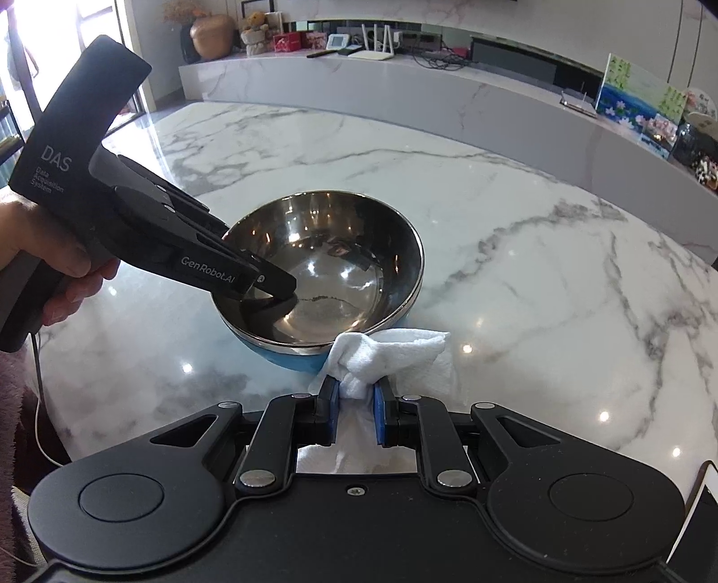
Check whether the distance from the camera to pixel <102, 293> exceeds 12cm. Yes
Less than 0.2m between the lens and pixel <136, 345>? No
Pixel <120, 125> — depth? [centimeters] 192.7cm
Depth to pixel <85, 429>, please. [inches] 7.5in
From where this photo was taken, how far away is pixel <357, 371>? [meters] 0.128m
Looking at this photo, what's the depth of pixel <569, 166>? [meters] 1.068m
